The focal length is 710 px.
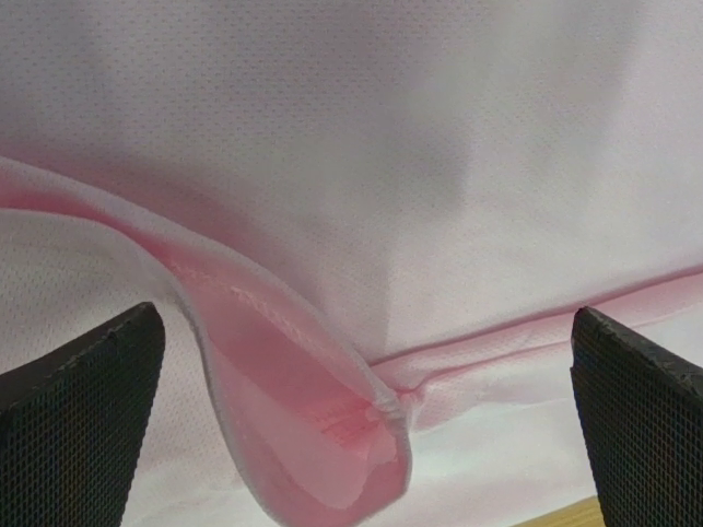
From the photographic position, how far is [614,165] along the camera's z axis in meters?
0.18

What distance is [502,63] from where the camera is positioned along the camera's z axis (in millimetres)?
148

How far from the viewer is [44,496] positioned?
98 millimetres

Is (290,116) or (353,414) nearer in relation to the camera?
(290,116)

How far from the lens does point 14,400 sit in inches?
3.67

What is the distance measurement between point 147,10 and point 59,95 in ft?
0.07

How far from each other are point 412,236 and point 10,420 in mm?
106

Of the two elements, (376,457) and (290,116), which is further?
(376,457)

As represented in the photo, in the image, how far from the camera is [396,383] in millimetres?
208

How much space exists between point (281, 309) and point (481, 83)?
69 millimetres

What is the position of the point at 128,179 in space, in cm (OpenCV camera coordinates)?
(-4.3, -1.6, 13.9)

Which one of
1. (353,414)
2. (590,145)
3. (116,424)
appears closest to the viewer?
(116,424)

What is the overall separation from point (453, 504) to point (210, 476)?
0.11 m

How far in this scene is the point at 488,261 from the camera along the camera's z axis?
0.620 ft

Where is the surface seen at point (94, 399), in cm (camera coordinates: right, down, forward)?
(-4.0, 2.1, 11.4)

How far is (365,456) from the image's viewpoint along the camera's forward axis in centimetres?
21.5

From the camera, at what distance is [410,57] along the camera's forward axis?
0.461 feet

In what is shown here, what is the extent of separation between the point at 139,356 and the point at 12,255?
34 millimetres

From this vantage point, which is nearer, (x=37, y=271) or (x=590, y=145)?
(x=37, y=271)

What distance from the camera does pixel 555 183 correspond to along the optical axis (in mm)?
177

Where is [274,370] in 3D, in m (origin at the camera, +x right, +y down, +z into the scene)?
(-0.019, 0.026, 0.179)

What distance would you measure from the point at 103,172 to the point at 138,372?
39mm

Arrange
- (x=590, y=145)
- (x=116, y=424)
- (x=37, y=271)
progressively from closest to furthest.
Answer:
(x=116, y=424), (x=37, y=271), (x=590, y=145)
